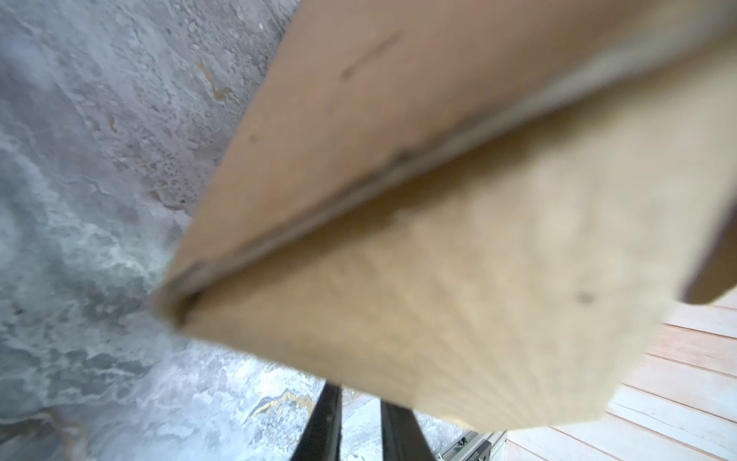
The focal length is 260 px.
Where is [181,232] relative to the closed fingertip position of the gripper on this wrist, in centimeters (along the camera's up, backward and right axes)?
(5.1, -0.3, -6.8)

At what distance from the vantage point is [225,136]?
10.6cm

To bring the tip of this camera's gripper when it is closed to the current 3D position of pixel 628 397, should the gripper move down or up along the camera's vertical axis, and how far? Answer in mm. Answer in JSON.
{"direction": "down", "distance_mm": 265}

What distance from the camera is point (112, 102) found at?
81 millimetres

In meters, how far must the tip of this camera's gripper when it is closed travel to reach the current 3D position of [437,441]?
0.293

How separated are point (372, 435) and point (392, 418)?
0.545 feet

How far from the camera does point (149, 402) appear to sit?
95 mm

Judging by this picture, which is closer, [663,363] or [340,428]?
[340,428]

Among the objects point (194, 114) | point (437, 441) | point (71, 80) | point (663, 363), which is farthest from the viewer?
point (663, 363)

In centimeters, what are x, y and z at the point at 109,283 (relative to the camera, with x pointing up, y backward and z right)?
(-1.5, -8.4, -8.3)

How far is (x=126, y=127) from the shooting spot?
8.4 centimetres

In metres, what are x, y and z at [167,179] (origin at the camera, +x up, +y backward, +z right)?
(0.019, -0.093, -0.070)

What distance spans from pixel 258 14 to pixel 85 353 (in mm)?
135

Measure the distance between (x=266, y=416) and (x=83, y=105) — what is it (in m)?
0.139

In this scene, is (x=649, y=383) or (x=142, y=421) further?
(x=649, y=383)

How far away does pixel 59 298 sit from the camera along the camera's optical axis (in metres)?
0.077

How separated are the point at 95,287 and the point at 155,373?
0.119 feet

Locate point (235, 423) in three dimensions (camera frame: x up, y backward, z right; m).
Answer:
(-0.082, -0.120, -0.059)

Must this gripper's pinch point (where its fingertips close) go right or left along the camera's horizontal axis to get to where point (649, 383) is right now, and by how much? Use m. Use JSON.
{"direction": "right", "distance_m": 0.590}

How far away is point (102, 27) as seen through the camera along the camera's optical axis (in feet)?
0.257

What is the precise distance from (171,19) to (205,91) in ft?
0.072

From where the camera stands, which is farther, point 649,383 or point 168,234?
point 649,383

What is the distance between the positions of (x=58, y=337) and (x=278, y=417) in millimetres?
98

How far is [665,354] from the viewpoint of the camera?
526 mm

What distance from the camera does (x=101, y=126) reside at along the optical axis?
80mm

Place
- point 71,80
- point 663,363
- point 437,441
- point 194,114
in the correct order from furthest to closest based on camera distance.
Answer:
1. point 663,363
2. point 437,441
3. point 194,114
4. point 71,80

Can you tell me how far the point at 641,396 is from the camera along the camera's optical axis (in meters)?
0.530
